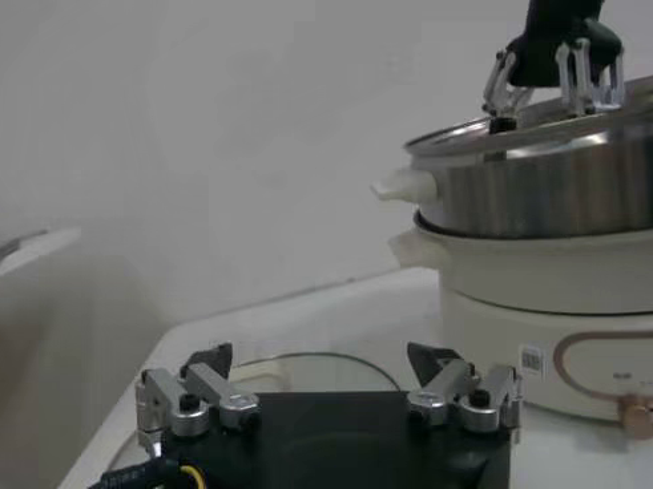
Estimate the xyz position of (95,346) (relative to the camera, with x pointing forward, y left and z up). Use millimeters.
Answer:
(753, 415, -182)

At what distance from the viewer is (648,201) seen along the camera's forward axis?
260mm

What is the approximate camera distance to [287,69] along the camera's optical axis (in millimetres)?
664

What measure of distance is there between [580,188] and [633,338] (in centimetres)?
10.0

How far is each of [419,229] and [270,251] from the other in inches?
14.85

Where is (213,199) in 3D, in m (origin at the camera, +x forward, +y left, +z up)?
(0.703, 0.185, 0.072)

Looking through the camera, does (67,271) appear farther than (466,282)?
Yes

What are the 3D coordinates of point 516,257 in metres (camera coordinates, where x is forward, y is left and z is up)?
(0.310, -0.131, -0.009)

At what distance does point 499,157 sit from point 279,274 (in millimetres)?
495

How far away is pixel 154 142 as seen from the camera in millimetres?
678

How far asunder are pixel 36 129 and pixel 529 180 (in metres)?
0.716

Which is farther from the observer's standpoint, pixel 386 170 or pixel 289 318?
pixel 386 170

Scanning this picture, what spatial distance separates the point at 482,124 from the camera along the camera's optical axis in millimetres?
497

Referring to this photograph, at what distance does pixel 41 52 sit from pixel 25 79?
0.161 ft

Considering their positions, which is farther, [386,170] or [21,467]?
[21,467]

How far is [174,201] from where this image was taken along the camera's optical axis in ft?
2.300

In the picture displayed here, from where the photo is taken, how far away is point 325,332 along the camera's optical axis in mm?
576

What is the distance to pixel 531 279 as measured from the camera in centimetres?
30.8

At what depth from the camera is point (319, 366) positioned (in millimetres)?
496

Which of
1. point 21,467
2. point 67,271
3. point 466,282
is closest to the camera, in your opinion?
point 466,282

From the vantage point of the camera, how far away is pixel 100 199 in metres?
0.694

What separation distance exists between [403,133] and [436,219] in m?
0.359

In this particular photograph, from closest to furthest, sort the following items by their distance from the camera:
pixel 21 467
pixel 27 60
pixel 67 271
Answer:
pixel 27 60
pixel 67 271
pixel 21 467
